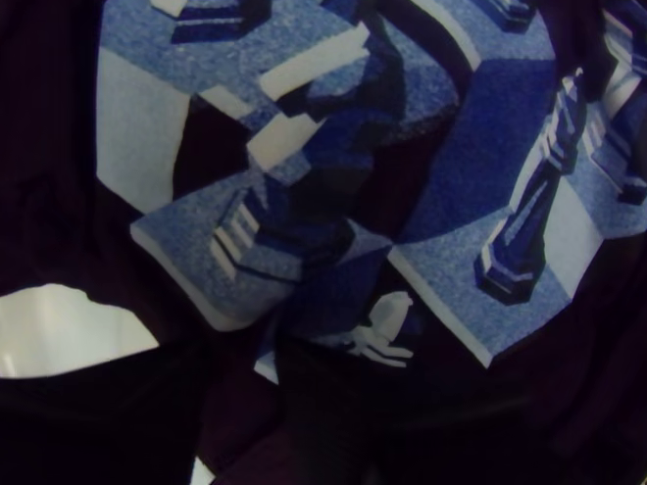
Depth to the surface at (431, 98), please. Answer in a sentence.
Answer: From where the picture was taken, the surface at (431, 98) is about 0.074 meters away.
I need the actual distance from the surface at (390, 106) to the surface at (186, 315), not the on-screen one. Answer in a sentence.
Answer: A straight line from the surface at (390, 106) to the surface at (186, 315) would be 0.088 meters long.
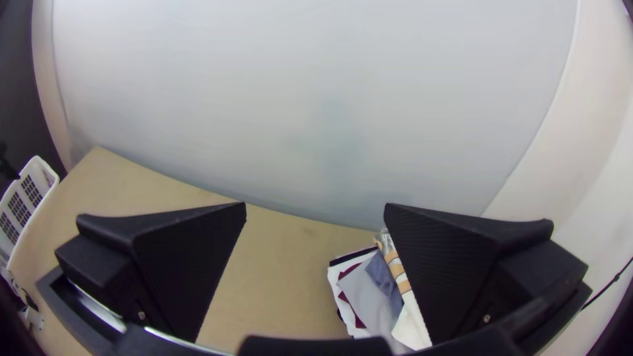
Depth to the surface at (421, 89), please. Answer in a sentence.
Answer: From where the picture was taken, the surface at (421, 89) is about 0.427 meters away.
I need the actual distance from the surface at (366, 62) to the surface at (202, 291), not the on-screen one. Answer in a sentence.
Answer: A straight line from the surface at (366, 62) to the surface at (202, 291) would be 0.434 meters long.
